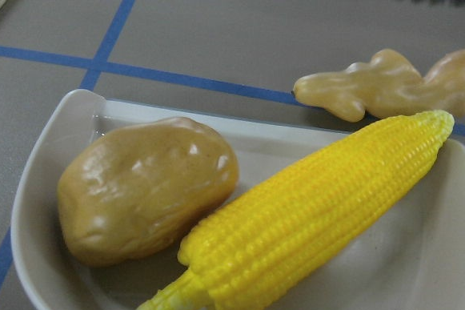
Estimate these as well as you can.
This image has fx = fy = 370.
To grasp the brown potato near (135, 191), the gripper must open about 6 centimetres.
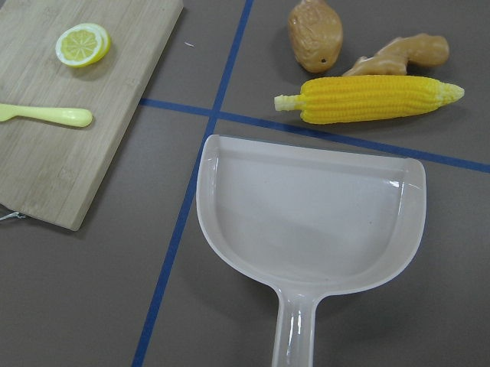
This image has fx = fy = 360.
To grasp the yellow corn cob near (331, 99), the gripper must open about 5 centimetres.
